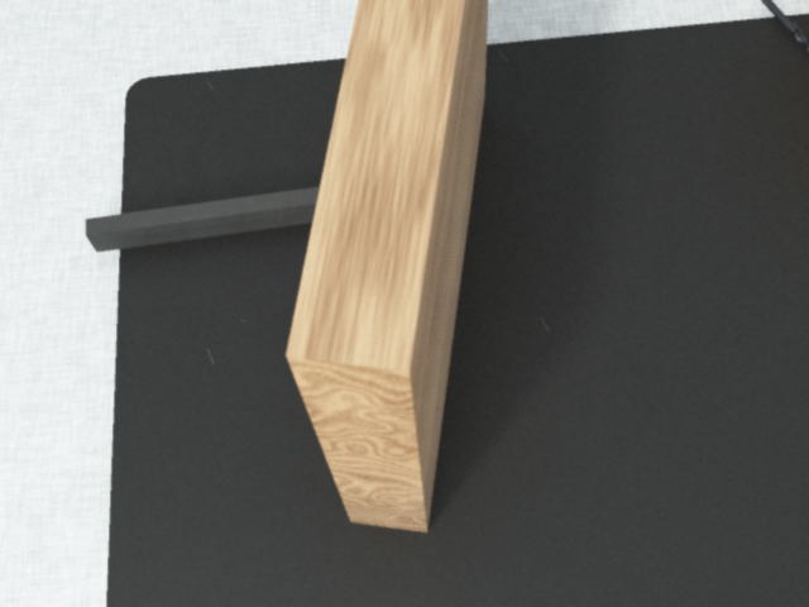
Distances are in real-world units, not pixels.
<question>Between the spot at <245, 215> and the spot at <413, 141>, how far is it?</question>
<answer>7.9 in</answer>
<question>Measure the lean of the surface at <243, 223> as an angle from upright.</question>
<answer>0 degrees</answer>
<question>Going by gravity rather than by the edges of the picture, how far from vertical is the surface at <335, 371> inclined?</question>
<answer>0 degrees</answer>
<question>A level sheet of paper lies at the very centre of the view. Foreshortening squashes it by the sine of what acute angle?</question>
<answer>65 degrees</answer>
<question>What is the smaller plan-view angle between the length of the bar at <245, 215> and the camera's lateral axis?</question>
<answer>8 degrees</answer>
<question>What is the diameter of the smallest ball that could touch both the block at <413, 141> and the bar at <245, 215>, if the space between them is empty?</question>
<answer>0.4 in</answer>
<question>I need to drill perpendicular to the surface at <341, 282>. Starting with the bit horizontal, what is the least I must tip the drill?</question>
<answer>90 degrees</answer>
